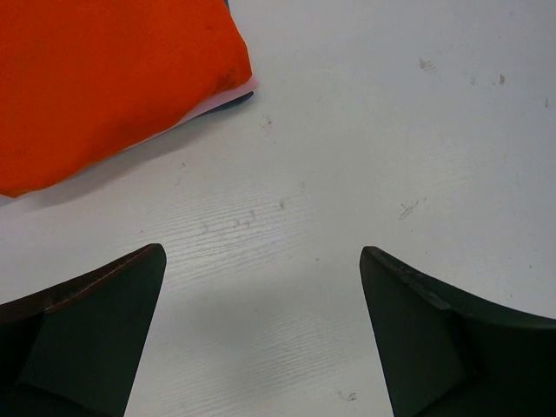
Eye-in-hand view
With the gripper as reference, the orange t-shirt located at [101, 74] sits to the left.
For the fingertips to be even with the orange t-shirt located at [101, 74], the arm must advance 0.17 meters.
